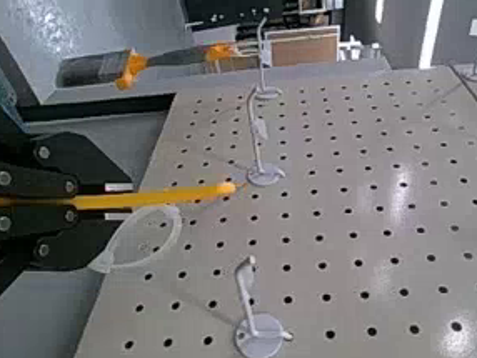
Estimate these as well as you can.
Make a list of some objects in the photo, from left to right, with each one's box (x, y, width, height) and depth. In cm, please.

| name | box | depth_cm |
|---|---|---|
| white hook stand | [247, 87, 38, 99] | 37.6 |
| white hook stand | [257, 17, 25, 85] | 50.1 |

